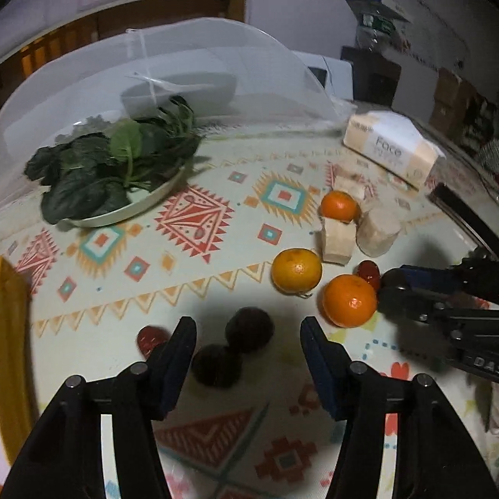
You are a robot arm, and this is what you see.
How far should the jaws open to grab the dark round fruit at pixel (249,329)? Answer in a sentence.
The span of the dark round fruit at pixel (249,329) from edge to edge is 2.5 centimeters.
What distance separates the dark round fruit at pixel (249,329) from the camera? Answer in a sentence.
The camera sees the dark round fruit at pixel (249,329) at a depth of 12.7 centimeters.
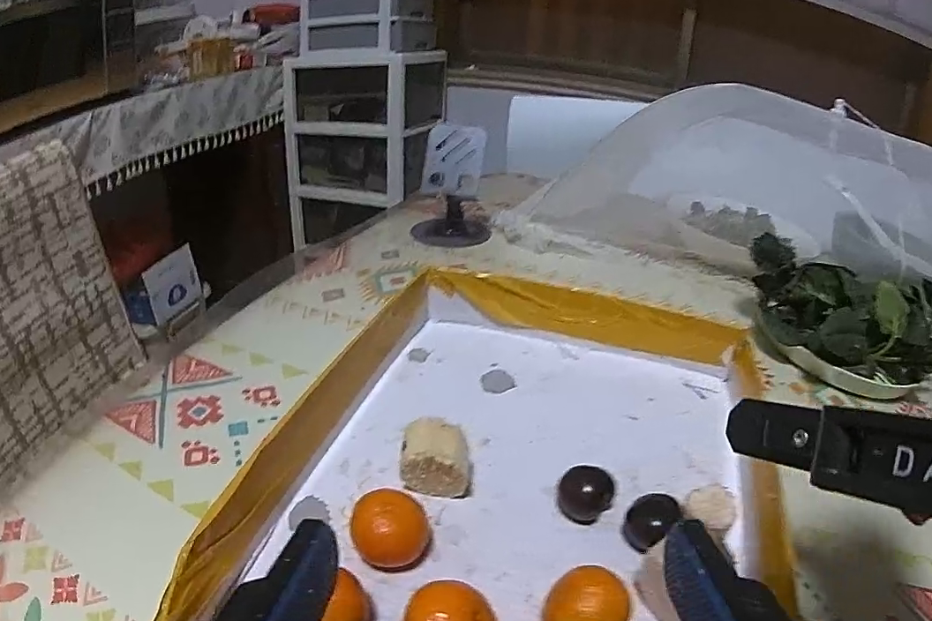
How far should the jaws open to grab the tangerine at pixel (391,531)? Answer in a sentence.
The span of the tangerine at pixel (391,531) from edge to edge is 3.4 centimeters.
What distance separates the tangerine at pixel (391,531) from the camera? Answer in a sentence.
The camera sees the tangerine at pixel (391,531) at a depth of 21.6 centimeters.
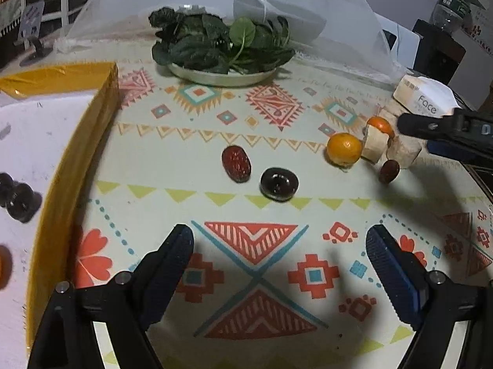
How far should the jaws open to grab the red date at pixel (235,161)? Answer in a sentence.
The span of the red date at pixel (235,161) from edge to edge is 2.0 centimeters.
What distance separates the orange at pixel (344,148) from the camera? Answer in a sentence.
The camera sees the orange at pixel (344,148) at a depth of 21.6 centimeters.
